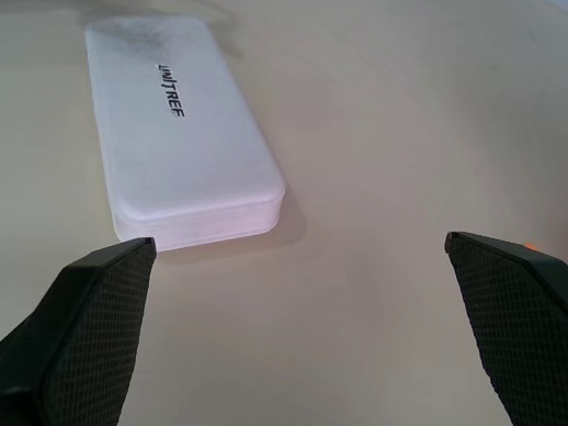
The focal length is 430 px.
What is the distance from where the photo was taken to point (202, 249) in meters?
0.20

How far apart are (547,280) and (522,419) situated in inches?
0.97

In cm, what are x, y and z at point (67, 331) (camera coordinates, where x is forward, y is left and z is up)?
(6.1, 3.1, -1.7)

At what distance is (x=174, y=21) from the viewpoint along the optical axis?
27.4cm

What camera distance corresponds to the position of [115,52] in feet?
0.81

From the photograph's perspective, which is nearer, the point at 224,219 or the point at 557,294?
the point at 557,294

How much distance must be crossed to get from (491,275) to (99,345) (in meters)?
0.07

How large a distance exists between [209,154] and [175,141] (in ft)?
0.06

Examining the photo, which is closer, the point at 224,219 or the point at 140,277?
the point at 140,277

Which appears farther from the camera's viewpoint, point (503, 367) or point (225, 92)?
point (225, 92)

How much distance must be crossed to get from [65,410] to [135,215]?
0.411ft

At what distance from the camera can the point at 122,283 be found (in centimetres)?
7.9

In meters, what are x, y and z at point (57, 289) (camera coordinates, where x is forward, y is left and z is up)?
(0.068, 0.037, -0.012)

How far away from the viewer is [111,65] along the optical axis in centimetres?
23.9

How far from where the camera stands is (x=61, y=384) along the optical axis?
5.8cm

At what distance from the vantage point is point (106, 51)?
0.25m

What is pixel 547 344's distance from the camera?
68mm

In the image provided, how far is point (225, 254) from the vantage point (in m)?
0.20

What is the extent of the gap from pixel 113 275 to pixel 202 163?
0.417ft

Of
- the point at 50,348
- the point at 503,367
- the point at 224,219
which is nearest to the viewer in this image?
the point at 50,348

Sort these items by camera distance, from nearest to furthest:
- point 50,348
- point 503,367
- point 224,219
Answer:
point 50,348 < point 503,367 < point 224,219

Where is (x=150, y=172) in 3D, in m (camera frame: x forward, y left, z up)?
(0.191, 0.059, 0.018)
